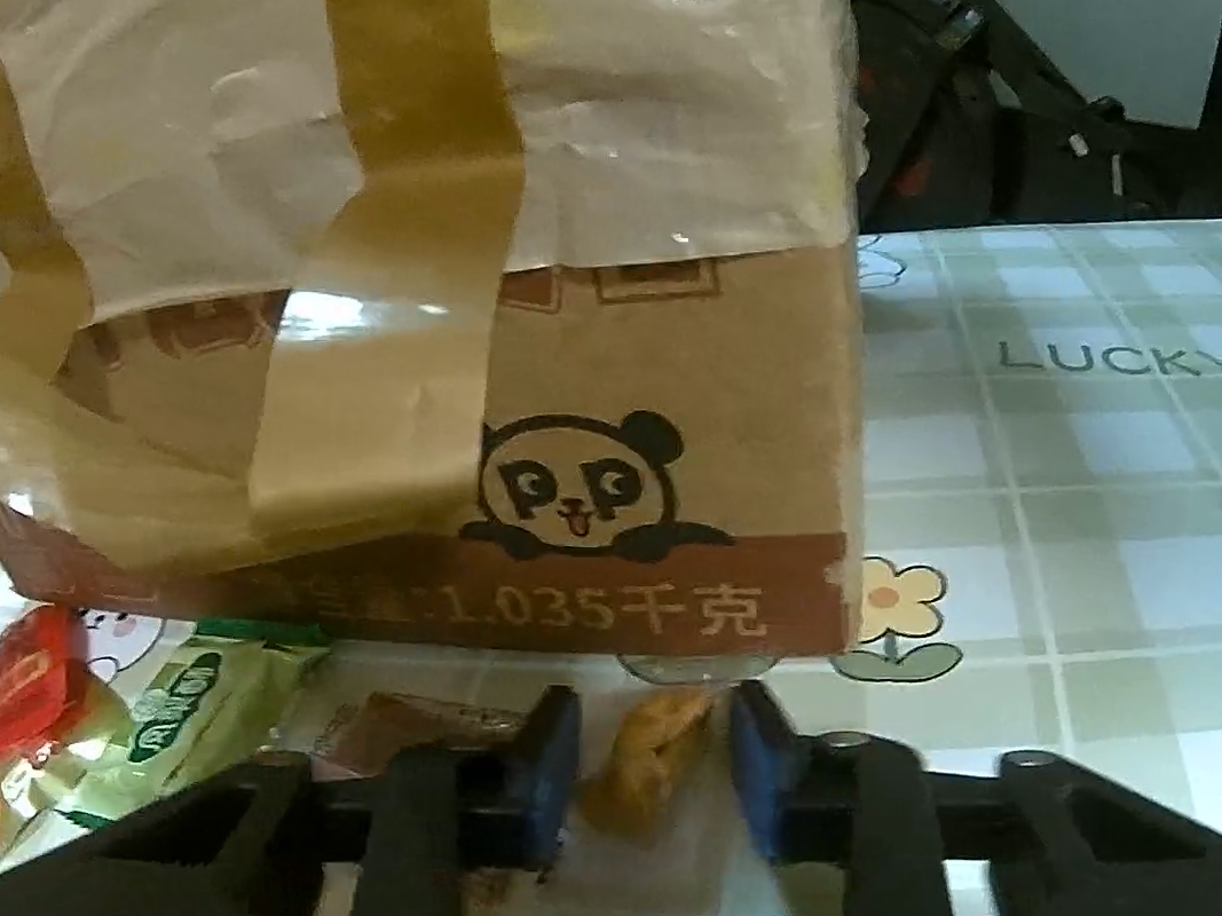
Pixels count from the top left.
A person facing toward the camera: which side of the green packet at <197, 712> is the brown packet at <417, 721> on for them, left or right?
left
If the brown packet at <417, 721> and the green packet at <197, 712> swapped places, would the brown packet at <417, 721> end up farther left in the picture?
yes
